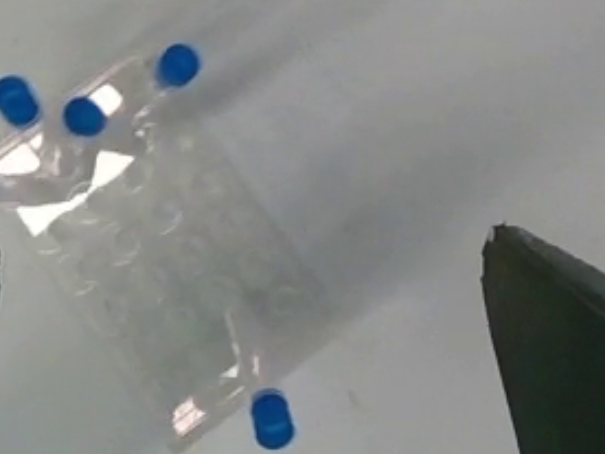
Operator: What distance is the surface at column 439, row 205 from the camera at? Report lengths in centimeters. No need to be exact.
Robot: 36 centimeters
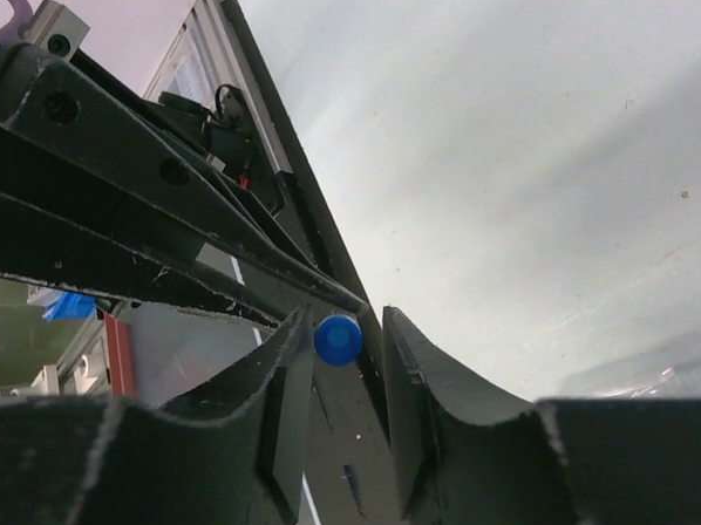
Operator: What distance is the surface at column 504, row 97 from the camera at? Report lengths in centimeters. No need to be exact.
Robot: 35 centimeters
